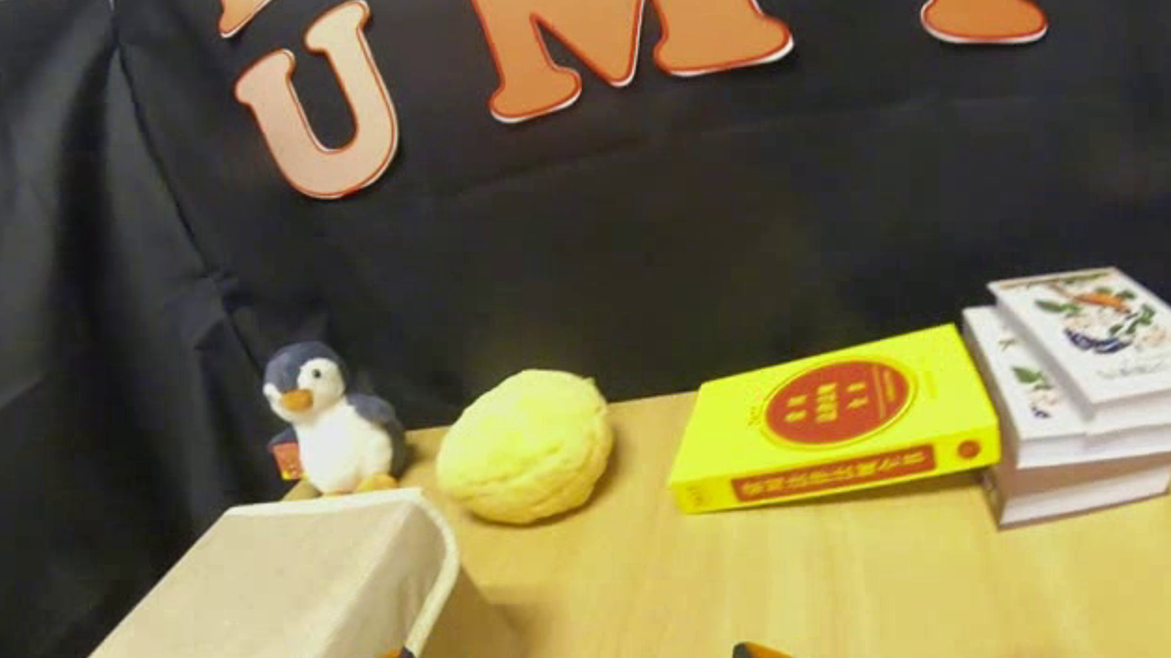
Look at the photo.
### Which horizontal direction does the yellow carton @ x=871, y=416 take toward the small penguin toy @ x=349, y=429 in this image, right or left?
left

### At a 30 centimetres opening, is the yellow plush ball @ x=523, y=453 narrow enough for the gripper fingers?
Yes.

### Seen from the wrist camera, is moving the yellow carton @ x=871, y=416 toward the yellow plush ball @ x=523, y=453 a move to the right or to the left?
left

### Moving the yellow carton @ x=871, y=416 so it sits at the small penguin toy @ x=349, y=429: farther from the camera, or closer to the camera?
farther

